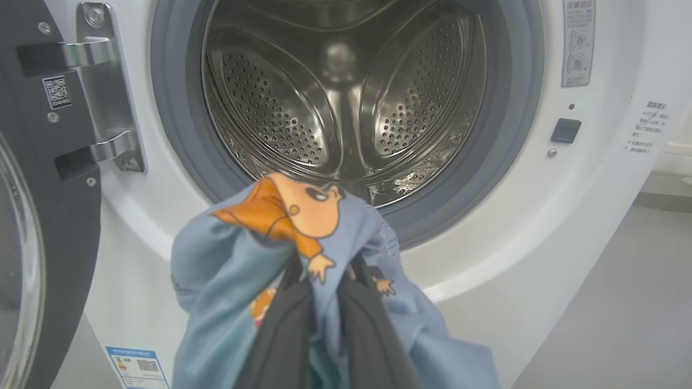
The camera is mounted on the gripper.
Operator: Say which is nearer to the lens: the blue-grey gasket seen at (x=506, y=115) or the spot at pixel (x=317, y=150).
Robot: That's the blue-grey gasket seen at (x=506, y=115).
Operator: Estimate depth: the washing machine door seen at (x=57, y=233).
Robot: It's 21.8 cm away.
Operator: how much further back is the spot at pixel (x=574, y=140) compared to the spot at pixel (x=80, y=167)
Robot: The spot at pixel (x=574, y=140) sits 6.6 cm further back.
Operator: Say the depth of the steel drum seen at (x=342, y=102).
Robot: 61.6 cm or so.
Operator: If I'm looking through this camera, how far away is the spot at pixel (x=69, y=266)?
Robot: Estimated at 23.5 cm.
